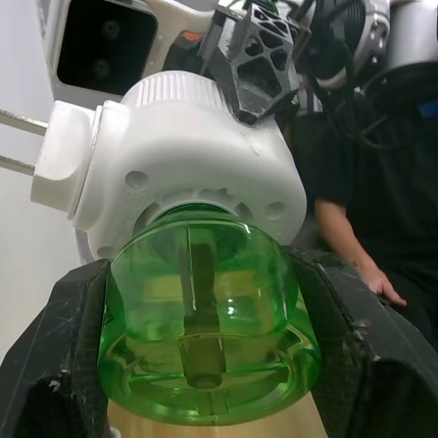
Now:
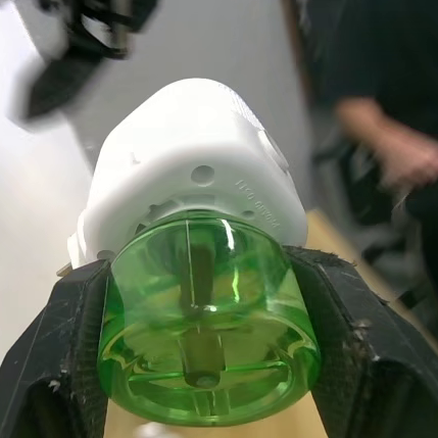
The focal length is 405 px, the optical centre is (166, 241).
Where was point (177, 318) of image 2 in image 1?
moved
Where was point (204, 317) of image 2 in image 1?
moved
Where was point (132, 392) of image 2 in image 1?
on the gripper
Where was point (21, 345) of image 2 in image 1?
on the gripper
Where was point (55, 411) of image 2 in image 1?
on the gripper
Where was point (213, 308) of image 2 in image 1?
moved
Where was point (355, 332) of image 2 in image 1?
on the gripper
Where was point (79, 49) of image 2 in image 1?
moved
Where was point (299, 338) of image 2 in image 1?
on the gripper
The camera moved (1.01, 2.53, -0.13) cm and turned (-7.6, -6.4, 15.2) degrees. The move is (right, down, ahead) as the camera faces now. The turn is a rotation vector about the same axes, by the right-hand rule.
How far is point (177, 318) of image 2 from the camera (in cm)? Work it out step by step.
Match in image 1: it moved, so can't triangulate
Estimated depth ≈ 7.2 cm
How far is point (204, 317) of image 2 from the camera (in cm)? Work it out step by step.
Match in image 1: it moved, so can't triangulate
Estimated depth ≈ 7.2 cm
